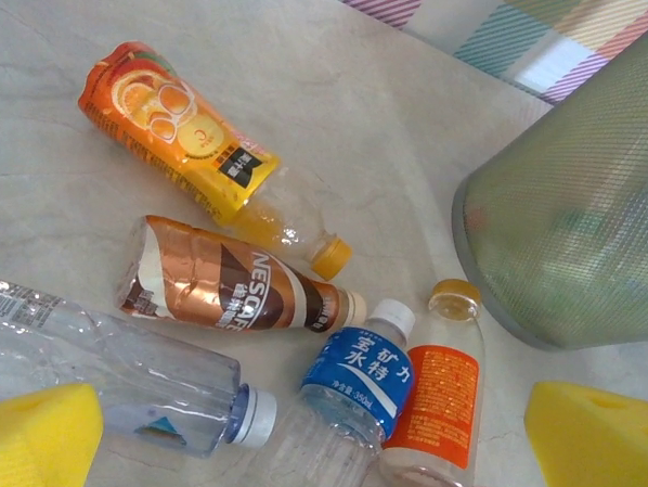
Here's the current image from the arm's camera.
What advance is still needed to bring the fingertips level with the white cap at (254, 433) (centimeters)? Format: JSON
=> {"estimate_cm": 9.5}
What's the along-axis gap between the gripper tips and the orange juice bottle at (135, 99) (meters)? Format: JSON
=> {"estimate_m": 0.205}
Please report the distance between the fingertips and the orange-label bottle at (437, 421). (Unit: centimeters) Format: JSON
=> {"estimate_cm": 20.5}
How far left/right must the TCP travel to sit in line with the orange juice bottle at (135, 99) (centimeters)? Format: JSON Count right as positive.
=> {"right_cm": -10.7}
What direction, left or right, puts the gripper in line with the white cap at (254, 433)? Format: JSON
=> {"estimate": "left"}
